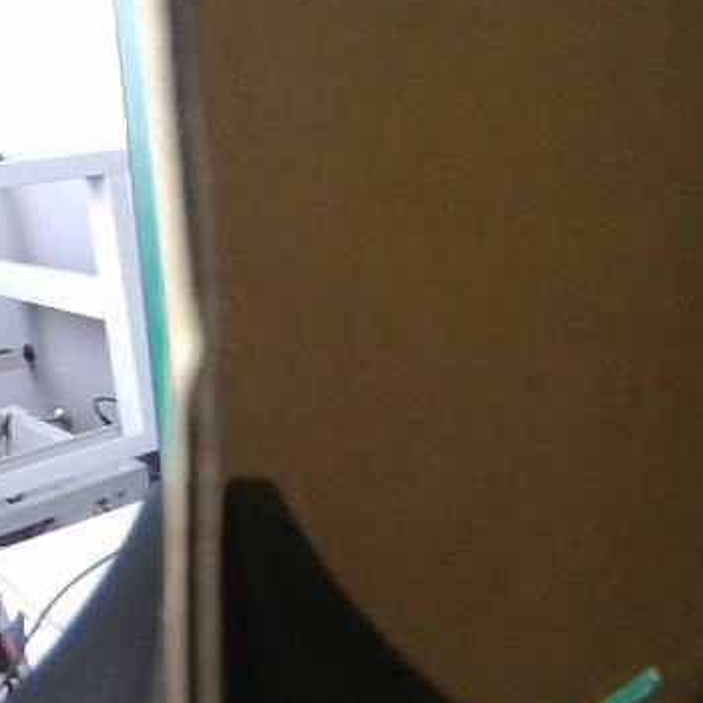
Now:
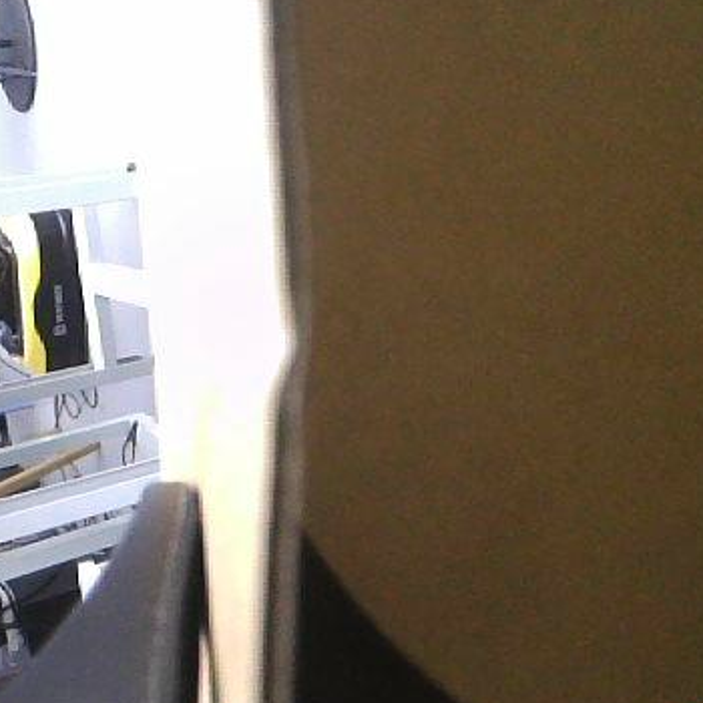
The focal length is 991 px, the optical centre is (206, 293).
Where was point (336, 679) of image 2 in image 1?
on the gripper
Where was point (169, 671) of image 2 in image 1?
on the gripper
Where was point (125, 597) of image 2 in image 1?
on the gripper
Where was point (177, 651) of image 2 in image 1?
on the gripper
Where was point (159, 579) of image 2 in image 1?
on the gripper
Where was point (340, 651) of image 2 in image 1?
on the gripper
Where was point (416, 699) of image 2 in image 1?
on the gripper
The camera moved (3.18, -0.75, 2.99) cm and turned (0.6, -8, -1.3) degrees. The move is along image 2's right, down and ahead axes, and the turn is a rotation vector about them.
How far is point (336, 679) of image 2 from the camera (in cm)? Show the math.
Match in image 1: it moves with the camera, so can't triangulate
Depth ≈ 7.6 cm
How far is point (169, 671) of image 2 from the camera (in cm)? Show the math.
Match in image 1: it moves with the camera, so can't triangulate
Depth ≈ 7.8 cm
